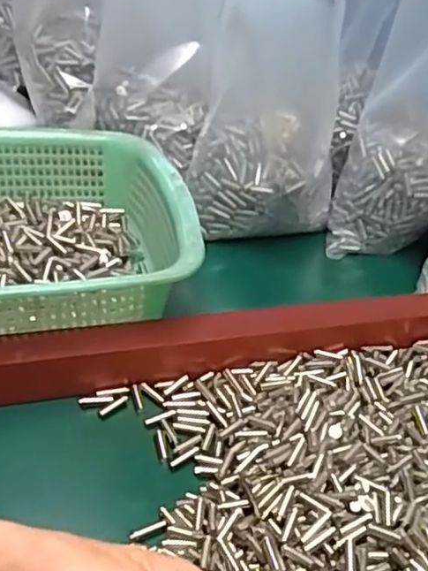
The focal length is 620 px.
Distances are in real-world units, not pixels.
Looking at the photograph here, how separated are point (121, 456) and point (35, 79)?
43.8 cm

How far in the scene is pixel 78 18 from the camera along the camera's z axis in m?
0.70

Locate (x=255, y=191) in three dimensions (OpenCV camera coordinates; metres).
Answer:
(0.036, -0.079, 0.521)

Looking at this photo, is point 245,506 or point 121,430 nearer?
point 245,506

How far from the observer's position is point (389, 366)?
447 millimetres

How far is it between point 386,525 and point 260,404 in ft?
0.38

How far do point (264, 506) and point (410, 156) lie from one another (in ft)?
1.10

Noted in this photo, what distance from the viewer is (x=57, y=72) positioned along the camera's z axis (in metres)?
0.65

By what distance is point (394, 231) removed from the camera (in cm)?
55.7

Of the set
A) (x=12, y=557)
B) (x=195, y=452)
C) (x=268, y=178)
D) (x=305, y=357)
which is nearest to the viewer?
(x=12, y=557)

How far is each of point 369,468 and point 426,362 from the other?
12.6 cm

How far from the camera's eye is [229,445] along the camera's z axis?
0.39 m

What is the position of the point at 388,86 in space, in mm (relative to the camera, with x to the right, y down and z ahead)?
(153, -174, 535)

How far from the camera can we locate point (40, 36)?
2.141 feet

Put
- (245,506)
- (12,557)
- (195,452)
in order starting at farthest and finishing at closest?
(195,452), (245,506), (12,557)

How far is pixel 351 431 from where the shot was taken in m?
0.39

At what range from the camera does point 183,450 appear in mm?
381

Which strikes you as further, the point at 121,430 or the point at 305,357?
the point at 305,357

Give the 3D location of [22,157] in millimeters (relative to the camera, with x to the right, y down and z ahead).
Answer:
(-158, -105, 537)

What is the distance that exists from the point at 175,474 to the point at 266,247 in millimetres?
263

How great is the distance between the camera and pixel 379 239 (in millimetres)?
564

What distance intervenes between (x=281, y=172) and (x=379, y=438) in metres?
0.24
